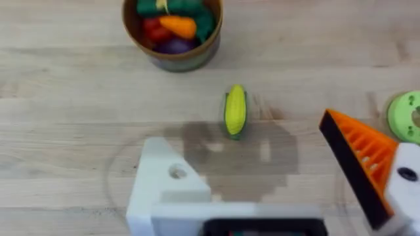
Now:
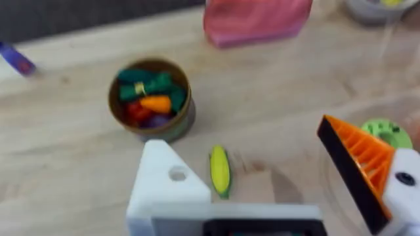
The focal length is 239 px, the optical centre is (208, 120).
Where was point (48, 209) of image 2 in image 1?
[51, 117]
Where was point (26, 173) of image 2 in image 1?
[26, 75]
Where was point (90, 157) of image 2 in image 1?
[96, 70]
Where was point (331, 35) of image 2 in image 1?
out of view
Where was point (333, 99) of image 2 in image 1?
[379, 57]
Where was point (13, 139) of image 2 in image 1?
[10, 33]
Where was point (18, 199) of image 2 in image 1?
[19, 101]
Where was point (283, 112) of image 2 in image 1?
[318, 61]
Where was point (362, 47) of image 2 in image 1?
out of view
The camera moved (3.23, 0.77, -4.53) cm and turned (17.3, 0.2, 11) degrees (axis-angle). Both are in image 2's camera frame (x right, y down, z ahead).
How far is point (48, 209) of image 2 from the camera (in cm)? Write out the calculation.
In image 1: (51, 117)
Lens distortion: small
Corrected for the turn = (51, 117) rotated by (-17.3, -0.2, -11) degrees = (49, 224)
Shift in y = 224 − 209 = 15 px
Pixels from centre = 224 − 120 = 104 px
Depth = (focal length × move down − pixels from centre × move ahead) / shift = (239 × 0.77 − 104 × (-4.53)) / 15 = (184.03 − (-471.12)) / 15 = 655.15 / 15 = 43.7 cm
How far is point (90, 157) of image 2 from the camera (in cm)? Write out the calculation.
In image 1: (96, 70)
Lens distortion: small
Corrected for the turn = (96, 70) rotated by (-17.3, -0.2, -11) degrees = (95, 165)
Shift in y = 165 − 157 = 8 px, too small to triangulate
Depth by eye ≈ 48.5 cm
